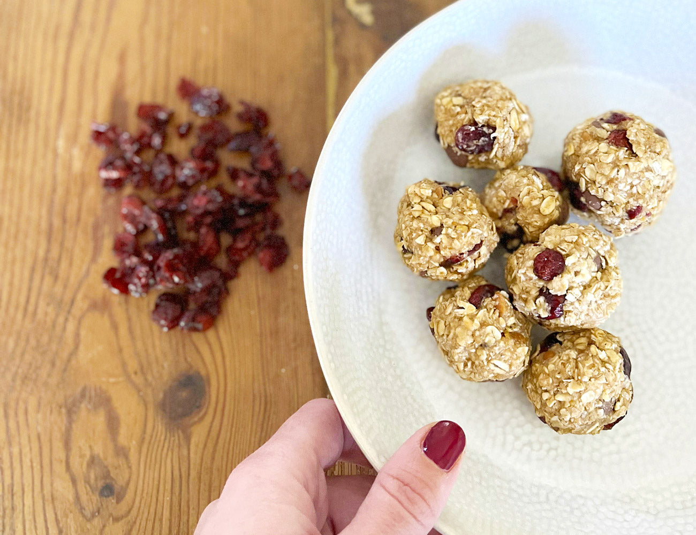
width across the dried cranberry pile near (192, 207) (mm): 76
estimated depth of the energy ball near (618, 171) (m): 0.24
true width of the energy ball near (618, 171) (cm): 4
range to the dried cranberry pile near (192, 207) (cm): 31
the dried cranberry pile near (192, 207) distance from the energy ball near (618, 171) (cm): 17
